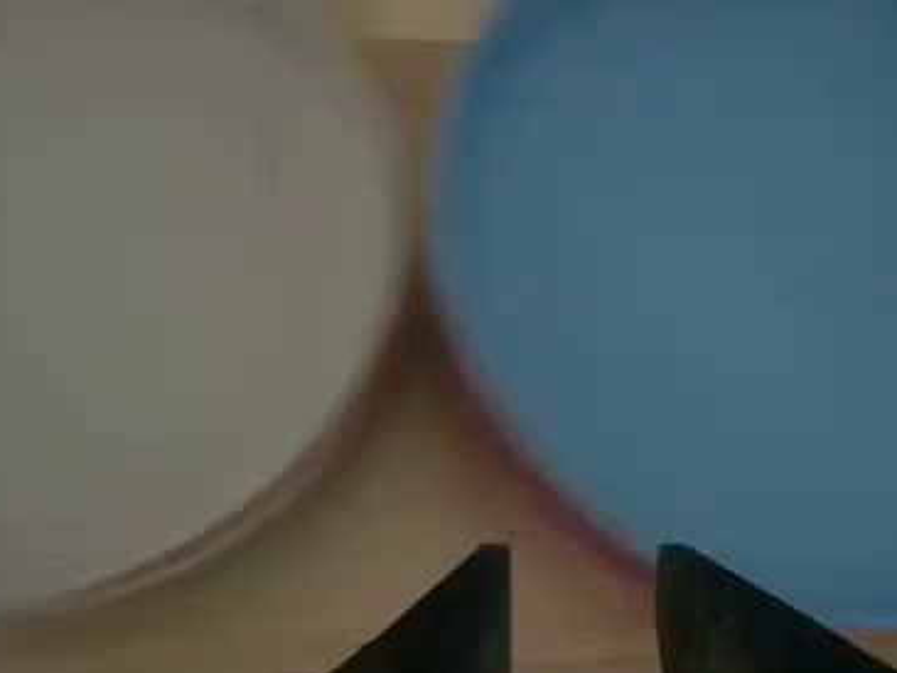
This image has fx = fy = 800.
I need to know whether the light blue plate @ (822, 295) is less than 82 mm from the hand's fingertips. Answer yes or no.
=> No.
